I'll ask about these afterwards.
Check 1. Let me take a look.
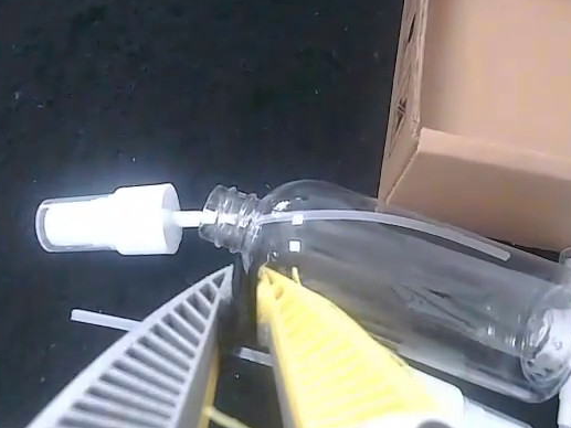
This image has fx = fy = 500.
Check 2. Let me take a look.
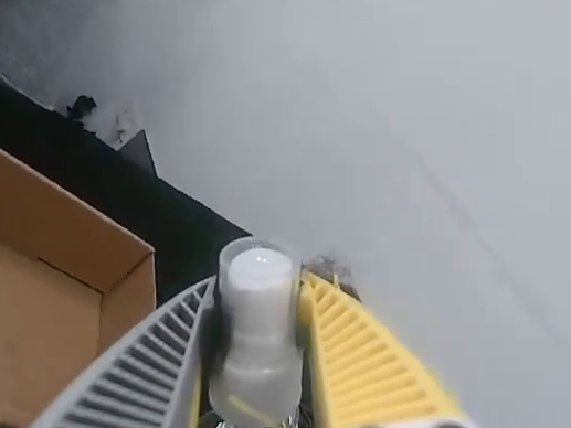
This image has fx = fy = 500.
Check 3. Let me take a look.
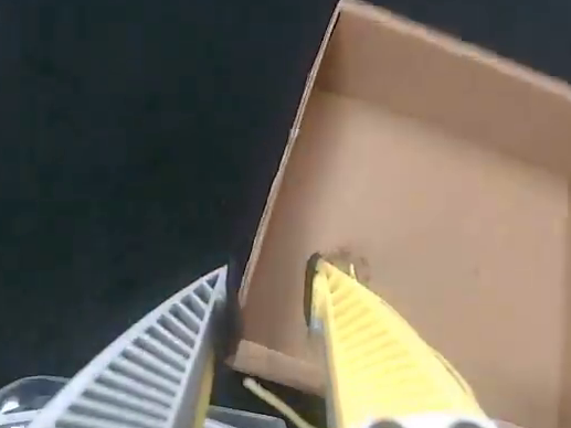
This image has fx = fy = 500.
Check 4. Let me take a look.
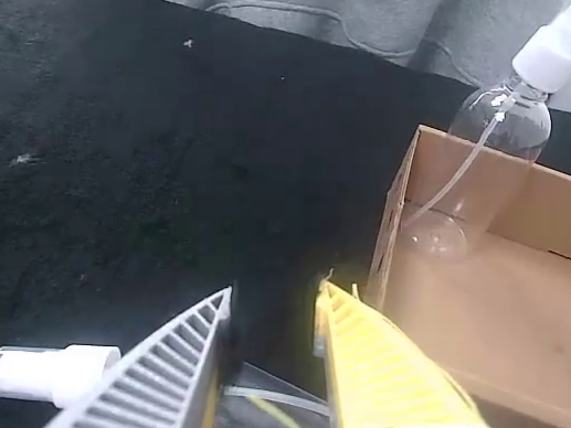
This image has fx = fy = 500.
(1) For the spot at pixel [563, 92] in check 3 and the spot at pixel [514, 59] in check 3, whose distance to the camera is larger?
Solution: The spot at pixel [514, 59] in check 3 is further away.
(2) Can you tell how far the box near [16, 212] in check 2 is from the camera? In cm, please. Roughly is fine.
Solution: 30 cm from the camera.
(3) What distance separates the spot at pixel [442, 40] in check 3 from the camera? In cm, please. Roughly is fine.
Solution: The depth is 23 cm.
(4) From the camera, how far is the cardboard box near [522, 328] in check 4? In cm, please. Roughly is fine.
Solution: It's roughly 26 cm from the lens.
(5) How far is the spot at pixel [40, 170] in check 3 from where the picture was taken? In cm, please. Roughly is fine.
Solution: Maybe 24 cm.
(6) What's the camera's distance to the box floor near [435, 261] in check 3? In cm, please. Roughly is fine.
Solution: That's 25 cm.
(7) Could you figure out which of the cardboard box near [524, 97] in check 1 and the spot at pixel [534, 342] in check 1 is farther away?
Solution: The cardboard box near [524, 97] in check 1.
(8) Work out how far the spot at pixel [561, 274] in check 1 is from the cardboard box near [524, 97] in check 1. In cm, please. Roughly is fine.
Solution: About 10 cm.
